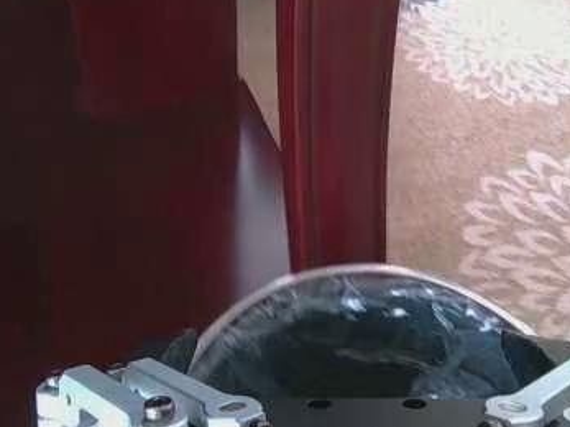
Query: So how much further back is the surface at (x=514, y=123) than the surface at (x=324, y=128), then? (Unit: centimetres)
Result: Roughly 48.7 centimetres
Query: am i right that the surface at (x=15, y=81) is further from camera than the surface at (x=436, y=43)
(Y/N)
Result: N
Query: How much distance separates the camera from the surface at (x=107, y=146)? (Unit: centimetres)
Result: Roughly 72.1 centimetres
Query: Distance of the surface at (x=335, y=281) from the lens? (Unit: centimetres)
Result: Roughly 37.8 centimetres
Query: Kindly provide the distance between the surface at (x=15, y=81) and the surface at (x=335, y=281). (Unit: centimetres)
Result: Roughly 47.8 centimetres
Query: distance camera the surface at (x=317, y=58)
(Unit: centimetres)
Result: Roughly 37.3 centimetres
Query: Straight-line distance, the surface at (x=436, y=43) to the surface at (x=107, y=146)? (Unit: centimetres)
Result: Roughly 57.8 centimetres
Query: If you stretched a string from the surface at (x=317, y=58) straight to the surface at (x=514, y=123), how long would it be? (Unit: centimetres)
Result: Roughly 60.4 centimetres
